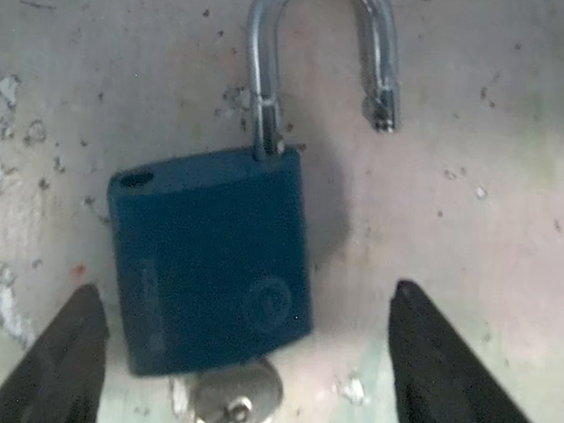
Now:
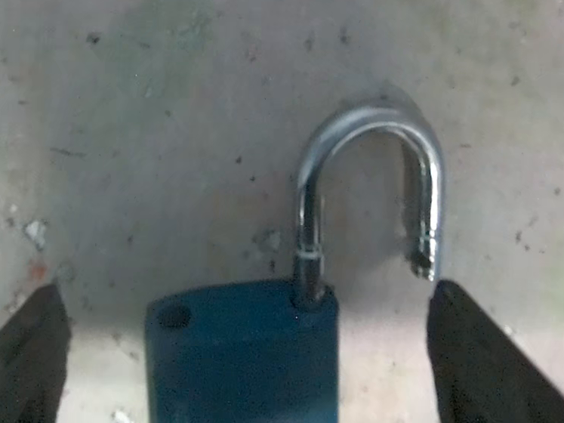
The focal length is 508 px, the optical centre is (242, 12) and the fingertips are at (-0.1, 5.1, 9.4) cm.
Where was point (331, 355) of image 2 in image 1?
[295, 203]
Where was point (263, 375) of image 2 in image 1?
[228, 217]
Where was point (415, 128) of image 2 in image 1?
out of view
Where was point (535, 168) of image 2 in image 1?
[495, 22]
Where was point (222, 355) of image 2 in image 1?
[184, 201]
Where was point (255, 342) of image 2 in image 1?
[216, 187]
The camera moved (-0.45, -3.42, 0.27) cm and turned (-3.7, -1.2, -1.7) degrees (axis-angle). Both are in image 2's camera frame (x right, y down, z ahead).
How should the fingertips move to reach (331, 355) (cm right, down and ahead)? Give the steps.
In image 1: (295, 203)
Lens distortion: small
With the camera's turn undone = (295, 203) rotated by (3.7, 1.2, 1.7) degrees = (299, 168)
Disparity in y = 168 - 355 = -187 px
Pixels from centre = 168 - 12 = 156 px
Depth = (focal length × move down - pixels from centre × move ahead) / disparity = (508 × (-3.42) - 156 × 0.27) / (-187) = (-1737.36 - 42.12) / (-187) = -1779.48 / (-187) = 9.5 cm
Right of the camera ≈ 1.7 cm
Down from the camera ≈ 6.0 cm
From the fingertips = (right, down, depth) - fingertips = (1.7, 6.0, 9.5) - (-0.1, 5.1, 9.4) = (1.8, 0.9, 0.1) cm
Would the fingertips close on that exact spot? yes
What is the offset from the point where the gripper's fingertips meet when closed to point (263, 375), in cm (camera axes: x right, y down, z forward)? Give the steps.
In image 1: (228, 217)
Lens distortion: small
With the camera's turn undone = (228, 217) rotated by (3.7, 1.2, 1.7) degrees = (233, 179)
Disparity in y = 179 - 375 = -196 px
Pixels from centre = 179 - 12 = 167 px
Depth = (focal length × move down - pixels from centre × move ahead) / disparity = (508 × (-3.42) - 167 × 0.27) / (-196) = (-1737.36 - 45.09) / (-196) = -1782.45 / (-196) = 9.1 cm
Right of the camera ≈ 0.4 cm
Down from the camera ≈ 6.1 cm
From the fingertips = (right, down, depth) - fingertips = (0.4, 6.1, 9.1) - (-0.1, 5.1, 9.4) = (0.5, 1.0, -0.3) cm
Would the fingertips close on that exact spot? yes
